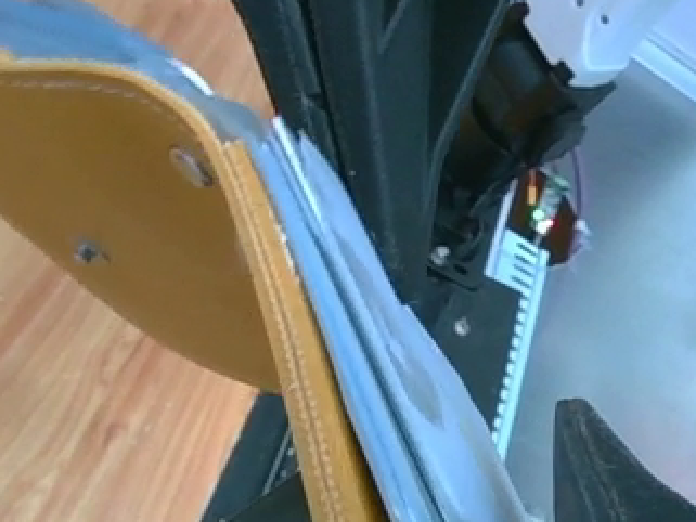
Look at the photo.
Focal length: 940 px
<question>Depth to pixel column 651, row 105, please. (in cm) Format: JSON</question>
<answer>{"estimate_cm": 83.7}</answer>
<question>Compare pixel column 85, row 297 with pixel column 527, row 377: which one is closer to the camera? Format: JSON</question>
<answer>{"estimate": "pixel column 85, row 297"}</answer>
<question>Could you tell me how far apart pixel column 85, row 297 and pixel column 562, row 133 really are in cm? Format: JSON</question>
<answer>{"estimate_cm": 29.1}</answer>
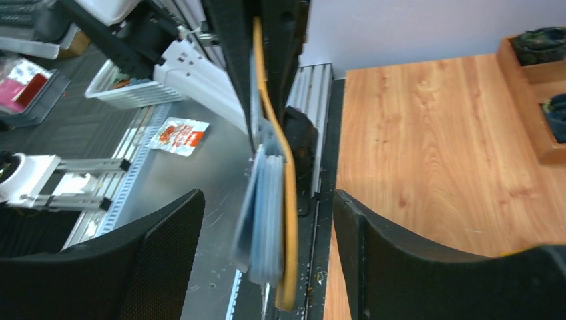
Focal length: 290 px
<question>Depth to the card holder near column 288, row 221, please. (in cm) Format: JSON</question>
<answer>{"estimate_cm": 11.7}</answer>
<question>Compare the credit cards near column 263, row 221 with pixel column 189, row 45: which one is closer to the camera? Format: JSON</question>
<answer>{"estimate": "credit cards near column 263, row 221"}</answer>
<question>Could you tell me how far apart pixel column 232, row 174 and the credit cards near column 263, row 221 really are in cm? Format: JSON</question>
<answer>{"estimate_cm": 51.5}</answer>
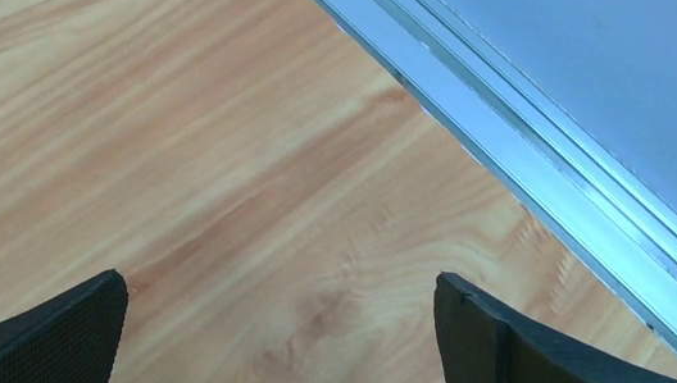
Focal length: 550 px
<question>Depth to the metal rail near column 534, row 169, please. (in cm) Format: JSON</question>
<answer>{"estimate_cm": 28.3}</answer>
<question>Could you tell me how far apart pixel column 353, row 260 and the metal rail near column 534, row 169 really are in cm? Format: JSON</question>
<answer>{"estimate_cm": 11.7}</answer>
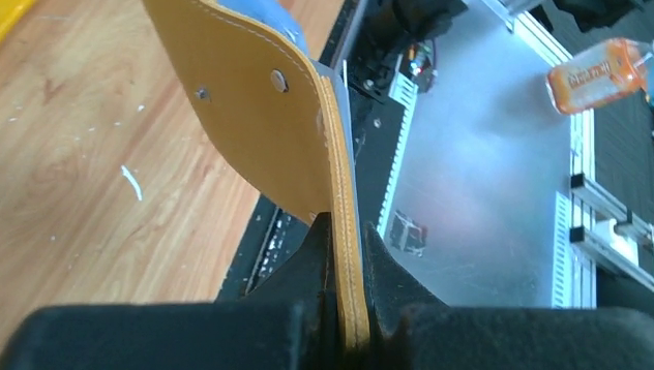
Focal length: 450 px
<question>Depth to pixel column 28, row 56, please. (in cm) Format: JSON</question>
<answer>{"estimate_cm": 37.9}</answer>
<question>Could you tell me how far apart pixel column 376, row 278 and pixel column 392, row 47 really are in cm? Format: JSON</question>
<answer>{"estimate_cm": 52.7}</answer>
